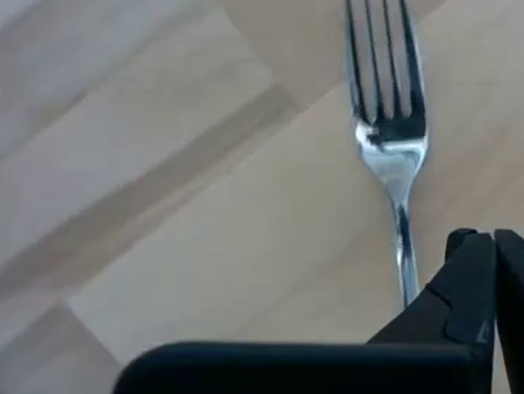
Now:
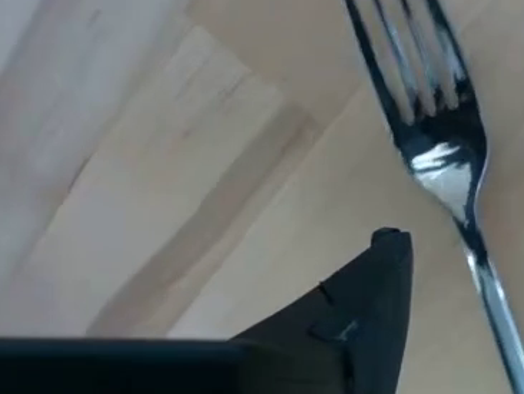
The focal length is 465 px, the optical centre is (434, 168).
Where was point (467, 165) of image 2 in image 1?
[408, 160]
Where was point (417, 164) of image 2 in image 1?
[369, 152]
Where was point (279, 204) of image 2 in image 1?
[248, 164]
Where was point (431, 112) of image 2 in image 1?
[389, 117]
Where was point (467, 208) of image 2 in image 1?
[402, 192]
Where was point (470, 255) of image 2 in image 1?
[395, 235]
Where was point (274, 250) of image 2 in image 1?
[232, 202]
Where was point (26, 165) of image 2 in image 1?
[27, 85]
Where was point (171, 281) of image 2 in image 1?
[130, 213]
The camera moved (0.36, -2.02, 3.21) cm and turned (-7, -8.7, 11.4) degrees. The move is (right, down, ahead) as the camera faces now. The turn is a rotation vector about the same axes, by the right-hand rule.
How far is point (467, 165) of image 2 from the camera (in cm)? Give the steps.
In image 1: (408, 160)
Lens distortion: small
With the camera's turn undone = (408, 160) rotated by (7, 8.7, -11.4) degrees = (472, 101)
Shift in y = 101 - 165 = -64 px
Pixels from centre = 101 - 168 = -67 px
Depth = (focal length * move down - pixels from centre * move ahead) / shift = (465 * (-2.02) - (-67) * 3.21) / (-64) = (-939.3 - (-215.07)) / (-64) = -724.23 / (-64) = 11.3 cm
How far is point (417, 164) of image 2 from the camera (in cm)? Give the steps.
In image 1: (369, 152)
Lens distortion: small
With the camera's turn undone = (369, 152) rotated by (7, 8.7, -11.4) degrees = (432, 102)
Shift in y = 102 - 164 = -62 px
Pixels from centre = 102 - 168 = -66 px
Depth = (focal length * move down - pixels from centre * move ahead) / shift = (465 * (-2.02) - (-66) * 3.21) / (-62) = (-939.3 - (-211.86)) / (-62) = -727.44 / (-62) = 11.7 cm
